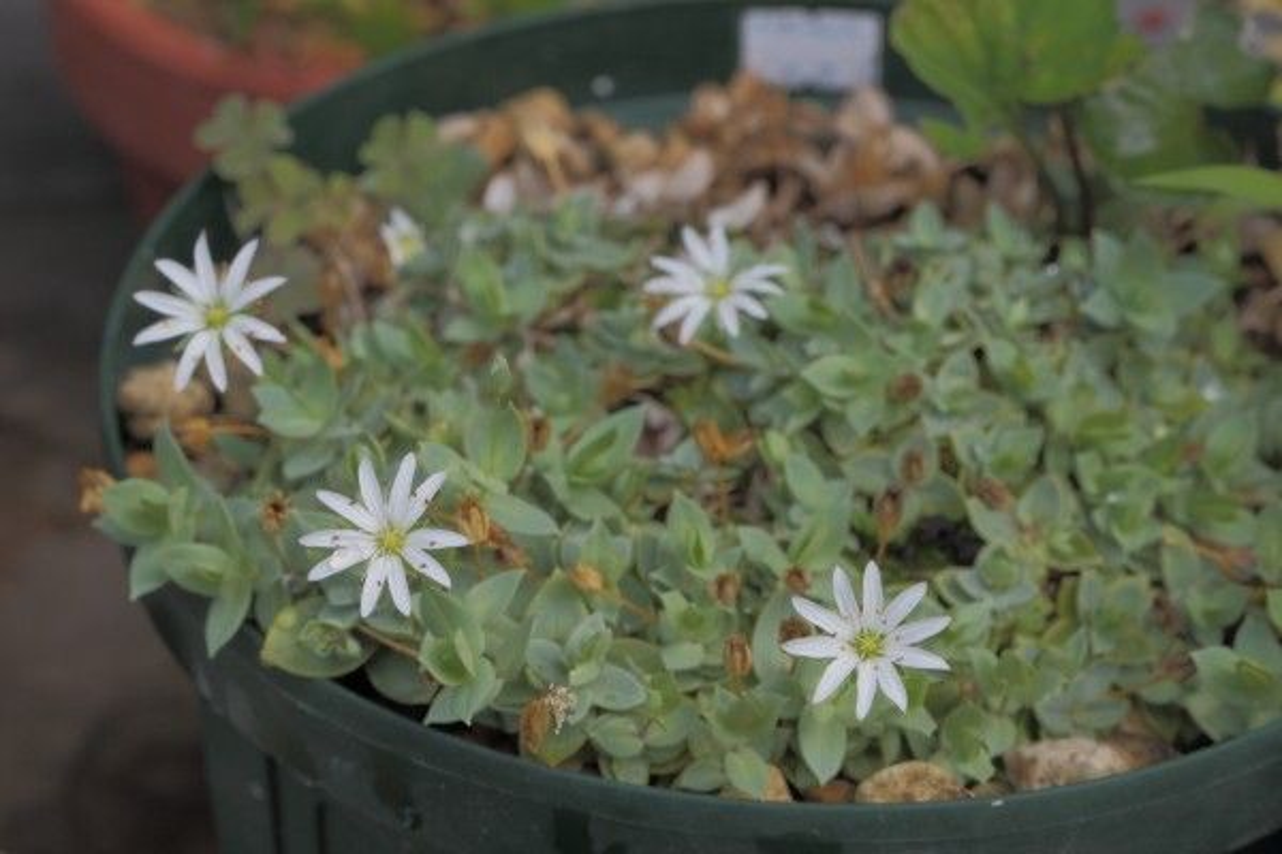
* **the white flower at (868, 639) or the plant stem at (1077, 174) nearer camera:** white flower
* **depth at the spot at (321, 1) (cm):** 59.4
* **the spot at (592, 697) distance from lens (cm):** 40.0
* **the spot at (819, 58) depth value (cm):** 54.3
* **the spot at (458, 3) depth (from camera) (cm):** 59.9
